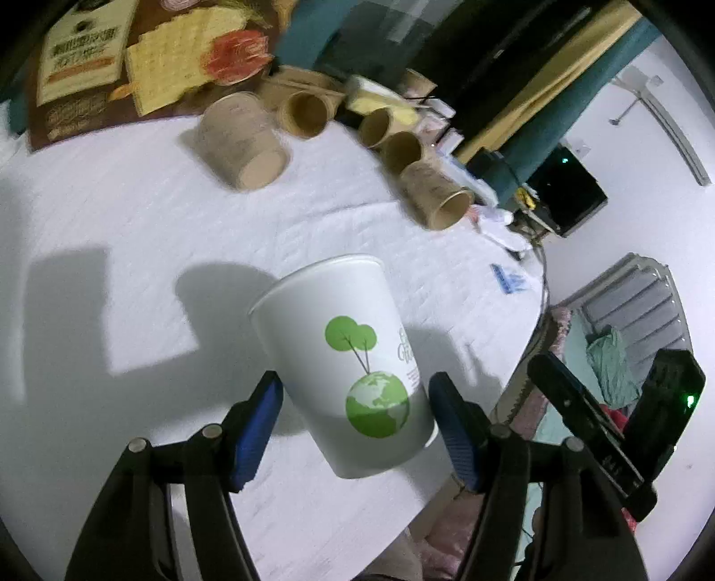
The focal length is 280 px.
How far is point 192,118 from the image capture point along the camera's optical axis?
247 mm

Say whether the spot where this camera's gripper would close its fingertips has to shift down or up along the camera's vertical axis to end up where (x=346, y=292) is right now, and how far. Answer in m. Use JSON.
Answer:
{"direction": "up", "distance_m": 0.039}

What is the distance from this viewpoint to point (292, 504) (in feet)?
0.42

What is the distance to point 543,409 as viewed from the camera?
0.78m

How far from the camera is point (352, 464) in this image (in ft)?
0.31

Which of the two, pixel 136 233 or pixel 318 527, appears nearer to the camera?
pixel 318 527

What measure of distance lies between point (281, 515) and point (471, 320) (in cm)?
27.0

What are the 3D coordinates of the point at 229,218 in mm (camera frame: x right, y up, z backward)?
(-104, 72, -206)

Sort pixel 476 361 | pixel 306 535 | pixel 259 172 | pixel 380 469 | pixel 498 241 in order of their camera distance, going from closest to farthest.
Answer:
pixel 380 469 → pixel 306 535 → pixel 259 172 → pixel 476 361 → pixel 498 241

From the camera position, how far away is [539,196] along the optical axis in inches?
54.07

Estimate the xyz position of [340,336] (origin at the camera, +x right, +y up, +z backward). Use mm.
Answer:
(-5, -11, -97)

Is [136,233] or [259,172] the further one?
[259,172]

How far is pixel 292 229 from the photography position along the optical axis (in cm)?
23.4

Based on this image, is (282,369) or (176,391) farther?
(176,391)

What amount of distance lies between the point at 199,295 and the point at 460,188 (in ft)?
1.01

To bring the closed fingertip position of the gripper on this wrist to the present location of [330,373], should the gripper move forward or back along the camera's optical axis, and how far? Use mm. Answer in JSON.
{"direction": "back", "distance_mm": 35}

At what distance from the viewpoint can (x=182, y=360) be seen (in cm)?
14.0

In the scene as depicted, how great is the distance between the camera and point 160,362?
0.13 meters

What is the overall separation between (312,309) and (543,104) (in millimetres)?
1127

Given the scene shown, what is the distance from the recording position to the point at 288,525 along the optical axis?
0.392ft

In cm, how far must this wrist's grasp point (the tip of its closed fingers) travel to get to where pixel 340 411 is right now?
3.6

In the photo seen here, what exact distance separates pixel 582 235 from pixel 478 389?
1.92 metres

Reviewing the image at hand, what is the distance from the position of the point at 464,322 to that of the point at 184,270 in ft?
0.90

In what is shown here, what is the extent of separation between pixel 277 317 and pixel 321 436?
0.05m

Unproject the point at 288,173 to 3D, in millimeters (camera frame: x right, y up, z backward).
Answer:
(-71, 144, -271)

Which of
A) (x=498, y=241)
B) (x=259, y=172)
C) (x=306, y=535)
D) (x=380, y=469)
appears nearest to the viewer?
(x=380, y=469)

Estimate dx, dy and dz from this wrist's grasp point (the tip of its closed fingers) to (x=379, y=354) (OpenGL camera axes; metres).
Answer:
(0.010, 0.017, 0.031)
